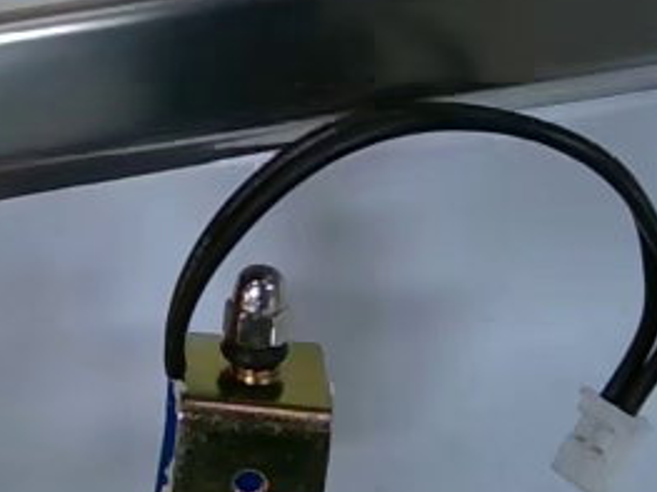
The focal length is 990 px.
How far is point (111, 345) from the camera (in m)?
0.115
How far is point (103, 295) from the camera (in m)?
0.114
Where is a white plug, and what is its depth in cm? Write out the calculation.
Position in the image: (598, 445)
Endpoints: (573, 485), (614, 407)
Apparent size = √((614 − 573)² + (485 − 407)²) = 88 px
Actual size ≈ 1.1 cm
Distance = focal length × actual size / apparent size = 990 × 1.1 / 88 = 12.4 cm
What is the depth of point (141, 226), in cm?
11.1
